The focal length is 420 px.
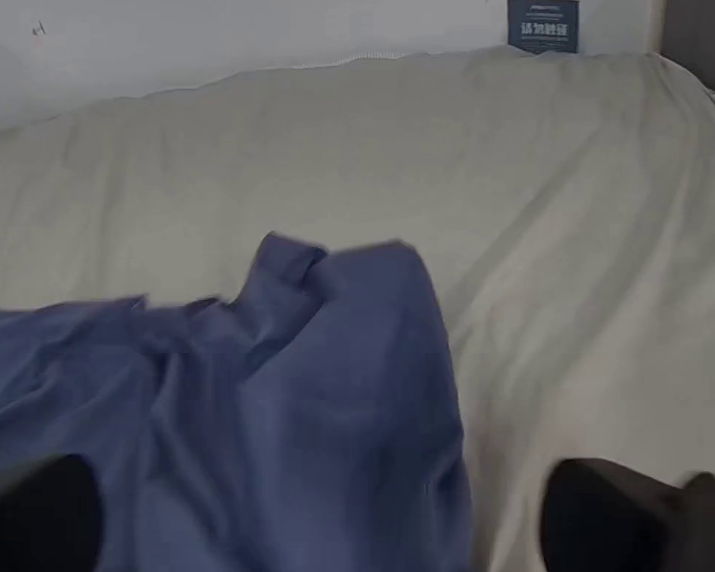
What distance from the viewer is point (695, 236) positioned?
0.305 m

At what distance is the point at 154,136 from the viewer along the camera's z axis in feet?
2.015

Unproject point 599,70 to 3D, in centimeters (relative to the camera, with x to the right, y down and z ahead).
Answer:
(46.2, -39.2, 63.4)

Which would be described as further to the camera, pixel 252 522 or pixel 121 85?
pixel 121 85

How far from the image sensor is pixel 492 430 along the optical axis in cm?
23.2

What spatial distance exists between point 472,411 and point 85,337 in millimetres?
296

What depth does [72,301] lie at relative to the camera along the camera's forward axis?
0.342 meters

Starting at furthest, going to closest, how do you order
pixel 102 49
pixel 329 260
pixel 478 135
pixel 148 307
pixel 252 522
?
pixel 102 49
pixel 478 135
pixel 148 307
pixel 329 260
pixel 252 522

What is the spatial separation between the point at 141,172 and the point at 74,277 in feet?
0.690

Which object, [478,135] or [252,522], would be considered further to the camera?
[478,135]

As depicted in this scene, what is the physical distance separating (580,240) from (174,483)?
351 mm

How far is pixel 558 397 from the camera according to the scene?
0.781ft

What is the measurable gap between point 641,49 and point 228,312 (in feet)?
3.596

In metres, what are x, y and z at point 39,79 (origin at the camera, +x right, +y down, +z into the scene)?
(-0.912, -0.589, 0.871)

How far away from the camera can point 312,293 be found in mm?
281

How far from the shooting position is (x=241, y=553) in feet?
0.617

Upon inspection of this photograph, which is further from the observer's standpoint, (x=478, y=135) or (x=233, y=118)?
(x=233, y=118)

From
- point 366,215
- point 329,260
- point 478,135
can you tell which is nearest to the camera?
point 329,260

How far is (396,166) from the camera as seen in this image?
17.54 inches

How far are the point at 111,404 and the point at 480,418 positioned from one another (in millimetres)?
245

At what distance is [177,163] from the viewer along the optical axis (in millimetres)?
522

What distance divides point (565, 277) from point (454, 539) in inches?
8.26

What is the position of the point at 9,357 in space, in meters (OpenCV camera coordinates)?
(-0.310, 0.071, 0.286)
